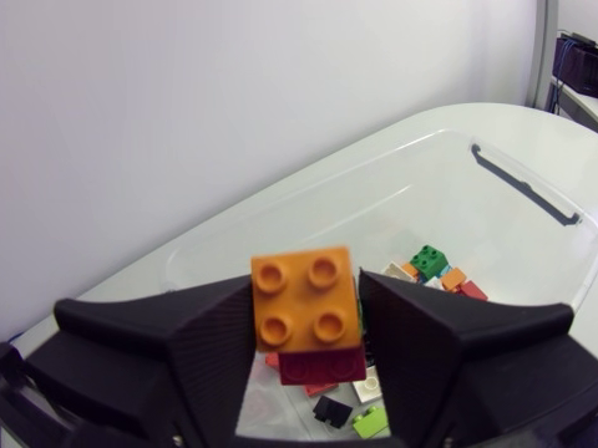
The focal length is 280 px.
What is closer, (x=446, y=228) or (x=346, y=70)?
(x=446, y=228)

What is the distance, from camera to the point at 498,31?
2.129 feet

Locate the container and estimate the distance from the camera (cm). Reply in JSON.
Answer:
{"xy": [300, 212], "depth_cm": 20.9}

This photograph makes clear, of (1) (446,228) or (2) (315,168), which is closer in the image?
(1) (446,228)

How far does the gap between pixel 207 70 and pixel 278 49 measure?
0.12 meters

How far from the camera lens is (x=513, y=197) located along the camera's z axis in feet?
0.63

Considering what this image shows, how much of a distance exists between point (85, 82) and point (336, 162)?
453 mm

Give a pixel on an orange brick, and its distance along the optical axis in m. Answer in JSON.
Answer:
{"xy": [307, 299], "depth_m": 0.091}

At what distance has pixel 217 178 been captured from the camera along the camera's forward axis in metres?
0.46

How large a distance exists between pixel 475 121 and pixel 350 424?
2.219ft

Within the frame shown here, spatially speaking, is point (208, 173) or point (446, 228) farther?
point (208, 173)

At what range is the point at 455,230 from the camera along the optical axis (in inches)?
11.23

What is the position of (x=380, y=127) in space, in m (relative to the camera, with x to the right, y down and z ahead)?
(0.187, -0.221, 0.604)

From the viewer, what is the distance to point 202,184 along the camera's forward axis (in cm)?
45.1

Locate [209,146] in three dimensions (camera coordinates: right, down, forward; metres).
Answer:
(-0.142, -0.121, 0.420)

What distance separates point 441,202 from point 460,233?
0.05 m

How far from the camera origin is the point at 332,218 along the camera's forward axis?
223 millimetres

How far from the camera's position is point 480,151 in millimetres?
212

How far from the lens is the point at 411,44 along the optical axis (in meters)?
0.51
